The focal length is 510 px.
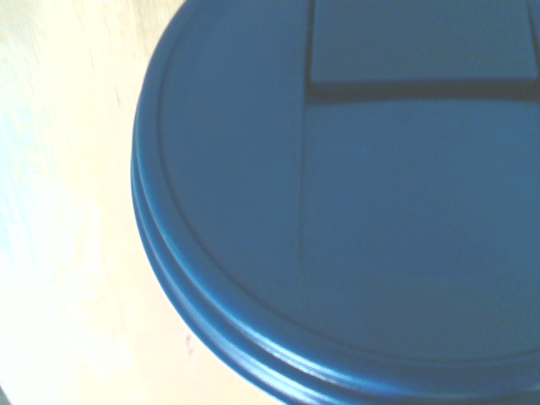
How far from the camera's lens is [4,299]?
505mm

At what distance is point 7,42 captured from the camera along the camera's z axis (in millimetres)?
335

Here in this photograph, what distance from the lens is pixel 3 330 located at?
539 millimetres

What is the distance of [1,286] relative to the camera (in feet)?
1.62
